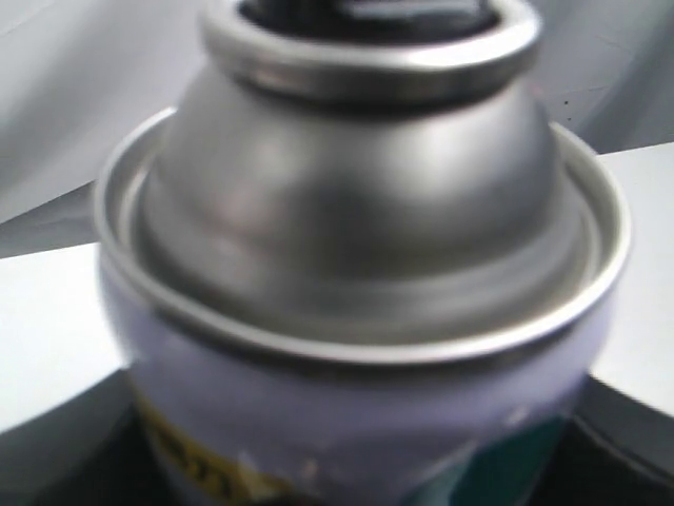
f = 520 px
Measure how much further back the point at (62, 227) is relative to the point at (95, 337).
328 mm
Measure how much further back the point at (623, 298) is relative to the point at (650, 394).
64 mm
Measure how much further back the point at (76, 210) is relative to the point at (71, 111).
91 mm
